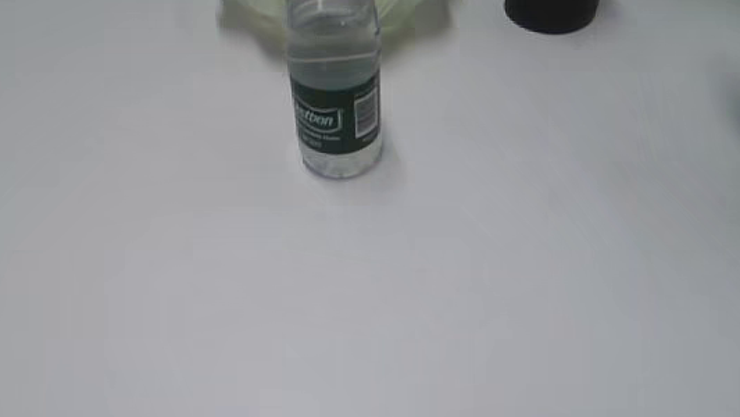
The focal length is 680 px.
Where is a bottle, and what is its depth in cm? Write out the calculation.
Location: (332, 17)
Opposite edges: (292, 81), (378, 79)
Span in the image = sqrt((378 - 292)^2 + (81 - 79)^2) = 86 px
Actual span ≈ 5.3 cm
Distance = focal length * actual span / span in the image = 680 * 5.3 / 86 = 41.9 cm
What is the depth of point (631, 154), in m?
0.49
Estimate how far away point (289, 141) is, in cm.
50.0
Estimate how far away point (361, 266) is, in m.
0.43
